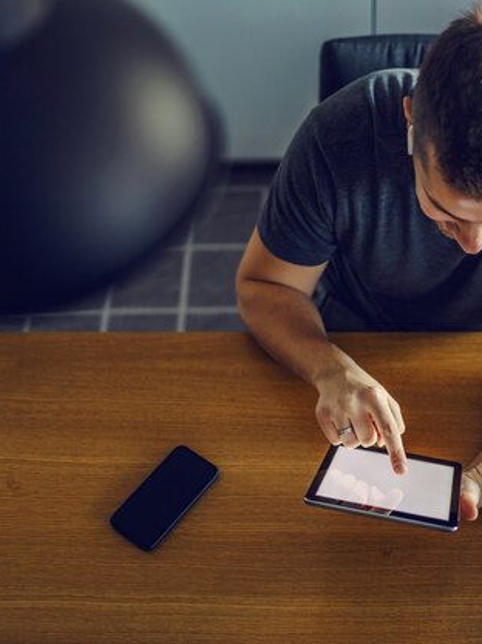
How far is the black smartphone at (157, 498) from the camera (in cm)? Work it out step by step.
Opposite edges: (201, 455), (125, 540)
Physical size parallel to the image plane ≈ 14.3 cm
Size in pixels = √((201 - 125)² + (540 - 455)²) = 114 px
Focal length ≈ 930 px
Depth = focal length · physical size / size in pixels = 930 · 14.3 / 114 = 116.7 cm
